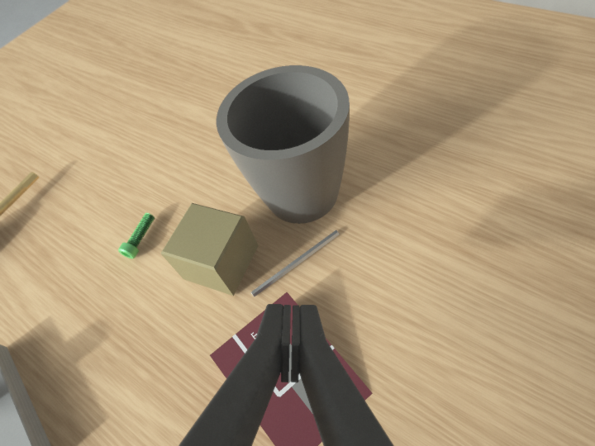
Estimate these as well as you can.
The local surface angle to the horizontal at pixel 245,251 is 90 deg.
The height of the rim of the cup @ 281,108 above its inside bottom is 0.055 meters.
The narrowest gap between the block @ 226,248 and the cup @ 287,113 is 0.013 meters.
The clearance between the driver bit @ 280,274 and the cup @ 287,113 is 0.011 meters.
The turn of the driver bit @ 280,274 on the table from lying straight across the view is 36 deg.
